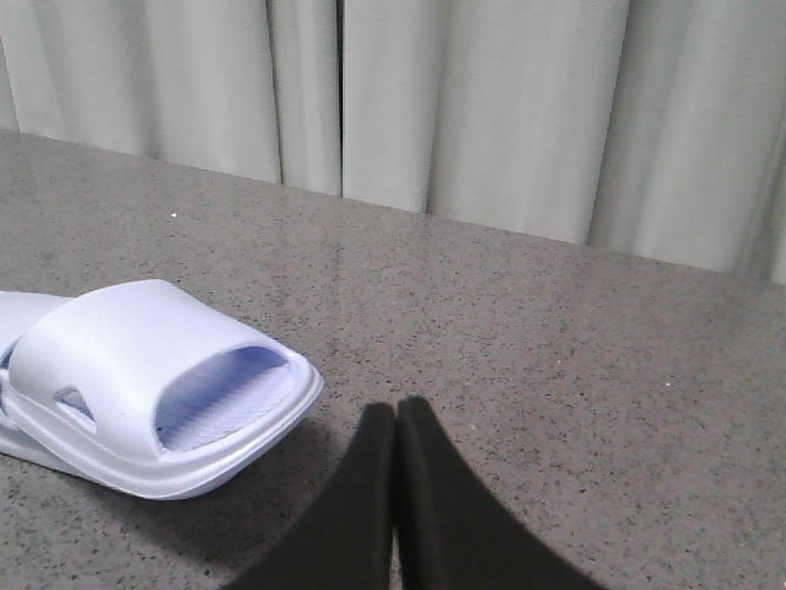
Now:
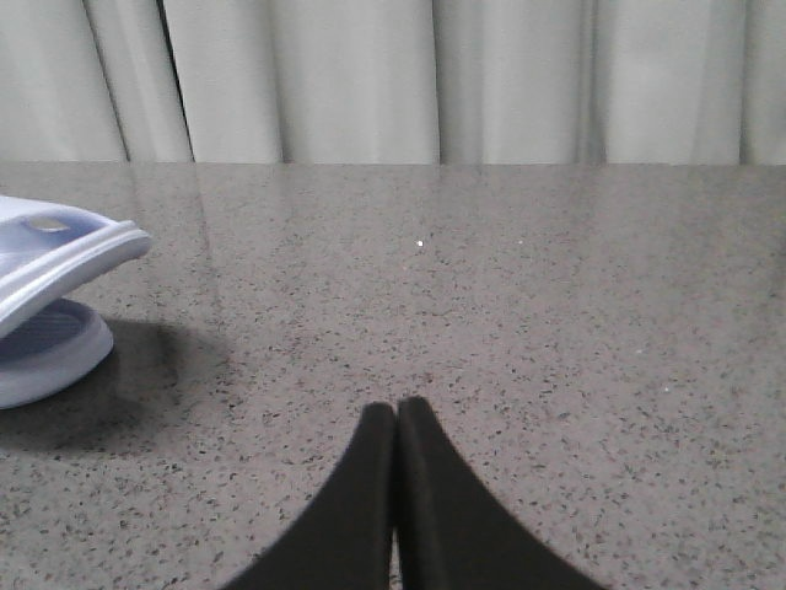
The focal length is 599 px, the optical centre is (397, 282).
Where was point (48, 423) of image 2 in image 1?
[201, 524]
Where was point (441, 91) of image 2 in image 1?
[605, 173]
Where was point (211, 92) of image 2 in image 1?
[373, 136]
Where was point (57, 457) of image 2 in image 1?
[206, 572]
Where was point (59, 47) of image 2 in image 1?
[240, 70]
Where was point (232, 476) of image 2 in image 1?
out of view
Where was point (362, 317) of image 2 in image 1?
[496, 456]
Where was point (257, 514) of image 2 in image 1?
out of view
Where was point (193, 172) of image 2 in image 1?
[341, 210]
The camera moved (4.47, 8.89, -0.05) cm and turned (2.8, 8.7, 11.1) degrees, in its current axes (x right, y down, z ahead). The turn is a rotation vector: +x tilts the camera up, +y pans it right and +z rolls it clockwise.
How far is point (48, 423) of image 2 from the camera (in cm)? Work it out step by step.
In image 1: (201, 524)
Lens distortion: small
With the camera's turn undone = (201, 524) rotated by (-2.8, -8.7, -11.1) degrees = (148, 620)
Shift in y = 620 - 423 = 197 px
Pixels from centre = 620 - 282 = 338 px
Depth = (focal length × move down - pixels from centre × move ahead) / shift = (599 × 8.89 - 338 × (-0.05)) / 197 = (5325.11 - (-16.9)) / 197 = 5342.01 / 197 = 27.1 cm
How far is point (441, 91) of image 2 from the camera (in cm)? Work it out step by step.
In image 1: (605, 173)
Lens distortion: small
With the camera's turn undone = (605, 173) rotated by (-2.8, -8.7, -11.1) degrees = (486, 179)
Shift in y = 179 - 91 = 88 px
Pixels from centre = 179 - 282 = -103 px
Depth = (focal length × move down - pixels from centre × move ahead) / shift = (599 × 8.89 - (-103) × (-0.05)) / 88 = (5325.11 - 5.15) / 88 = 5319.96 / 88 = 60.5 cm
